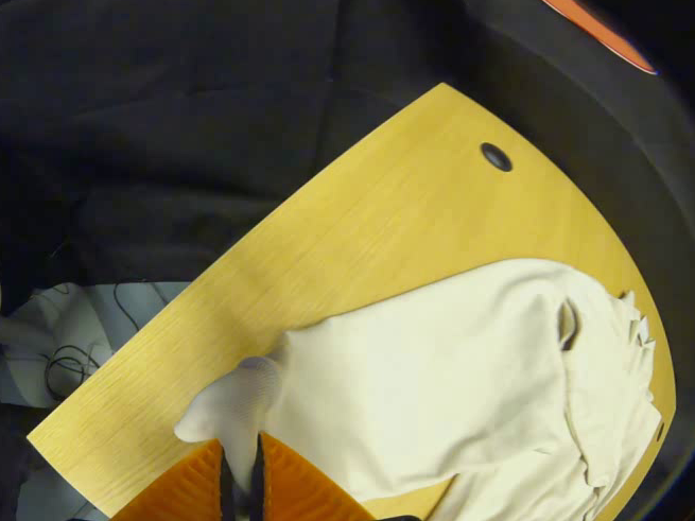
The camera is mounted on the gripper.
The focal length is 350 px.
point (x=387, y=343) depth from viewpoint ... 26.1 cm
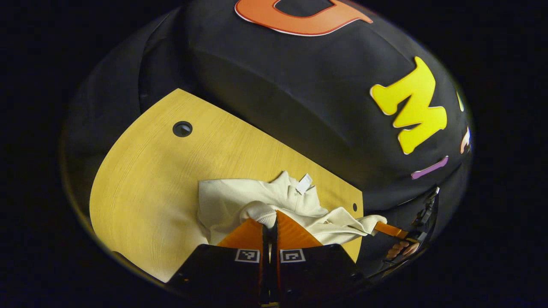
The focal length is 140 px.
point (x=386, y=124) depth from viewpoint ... 28.4 cm
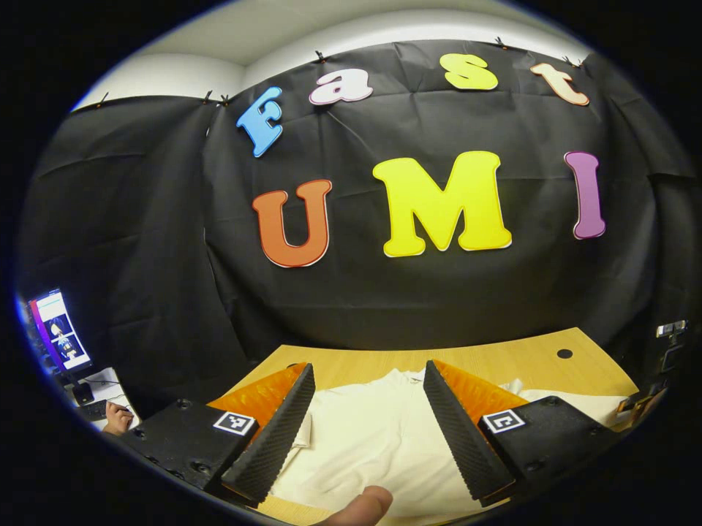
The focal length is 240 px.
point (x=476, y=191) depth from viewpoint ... 51.9 cm
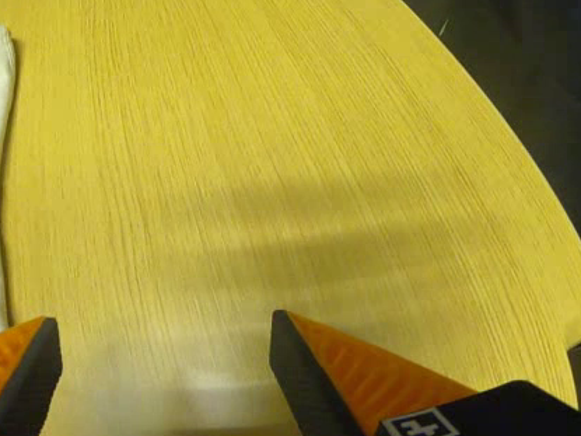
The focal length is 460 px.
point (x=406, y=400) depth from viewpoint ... 10.6 cm
